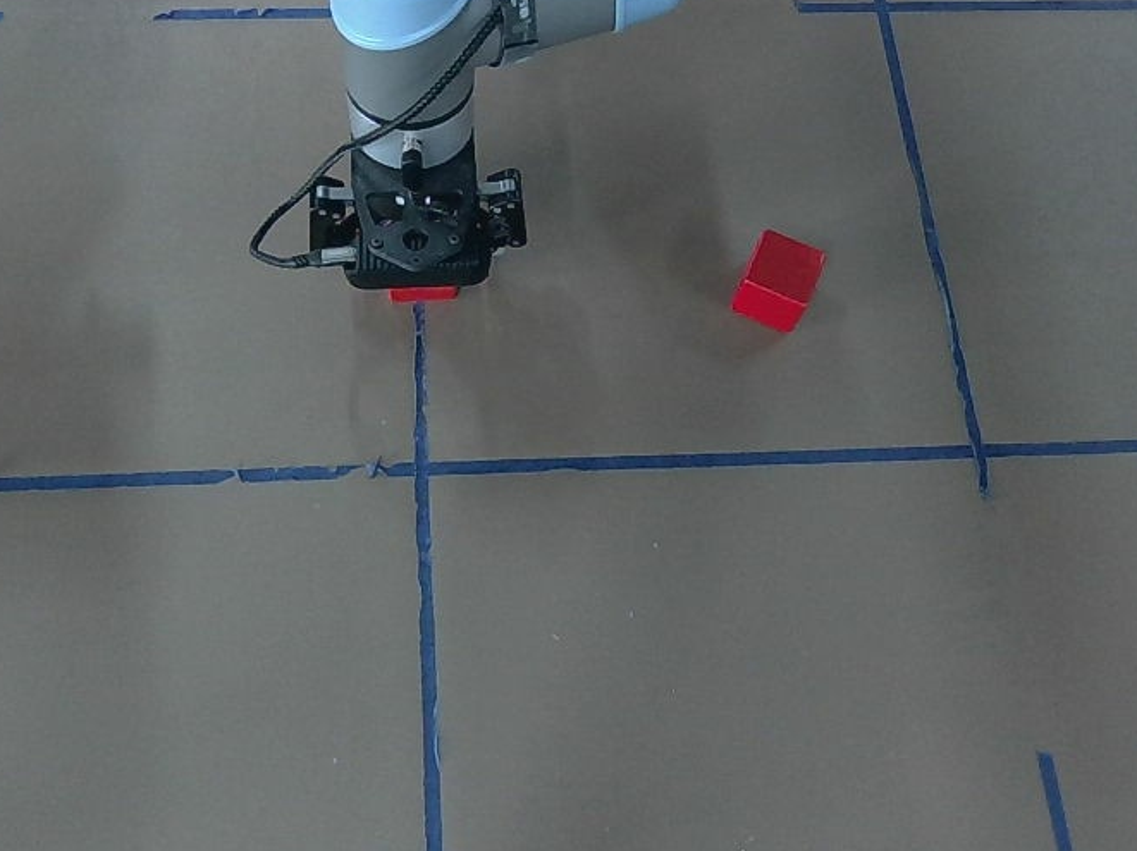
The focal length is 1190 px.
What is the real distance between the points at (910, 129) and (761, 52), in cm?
13.9
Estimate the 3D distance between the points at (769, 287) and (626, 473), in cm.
16.8
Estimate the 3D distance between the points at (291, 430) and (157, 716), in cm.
20.7
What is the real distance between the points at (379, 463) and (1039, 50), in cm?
66.0
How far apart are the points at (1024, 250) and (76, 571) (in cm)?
74.2
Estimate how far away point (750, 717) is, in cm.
77.8
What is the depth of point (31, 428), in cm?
83.7
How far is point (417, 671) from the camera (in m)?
0.779
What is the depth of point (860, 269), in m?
0.919
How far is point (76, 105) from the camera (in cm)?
94.3
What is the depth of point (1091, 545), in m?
0.836
